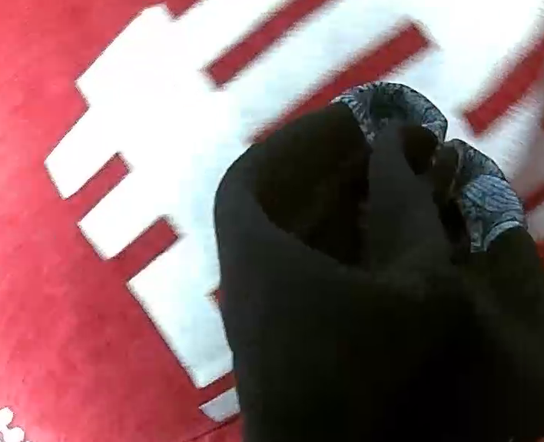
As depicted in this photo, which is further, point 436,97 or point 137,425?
point 137,425

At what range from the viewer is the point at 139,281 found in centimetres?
29.8

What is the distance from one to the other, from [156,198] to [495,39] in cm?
21.0

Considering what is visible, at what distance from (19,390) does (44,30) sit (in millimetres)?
289

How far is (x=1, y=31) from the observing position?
281 millimetres

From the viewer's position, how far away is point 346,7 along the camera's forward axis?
0.772 ft

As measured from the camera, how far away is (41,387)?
1.121 feet

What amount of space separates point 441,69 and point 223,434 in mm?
290

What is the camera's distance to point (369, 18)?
23.4 cm

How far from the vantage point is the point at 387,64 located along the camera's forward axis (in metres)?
0.237

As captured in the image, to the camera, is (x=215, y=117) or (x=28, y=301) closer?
(x=215, y=117)

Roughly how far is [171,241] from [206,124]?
74 mm

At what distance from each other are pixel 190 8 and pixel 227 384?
239 millimetres

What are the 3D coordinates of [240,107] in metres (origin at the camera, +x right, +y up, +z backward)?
(-0.018, 0.064, -0.259)

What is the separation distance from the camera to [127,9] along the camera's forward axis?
0.849ft

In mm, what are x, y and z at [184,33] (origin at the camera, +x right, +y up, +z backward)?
(-51, 110, -256)

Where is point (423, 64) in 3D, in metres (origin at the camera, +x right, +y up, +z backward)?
(0.076, 0.086, -0.233)

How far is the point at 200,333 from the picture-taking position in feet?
0.977

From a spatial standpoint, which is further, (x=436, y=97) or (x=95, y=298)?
(x=95, y=298)

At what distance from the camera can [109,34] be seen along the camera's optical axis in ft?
0.868

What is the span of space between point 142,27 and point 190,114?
64 mm
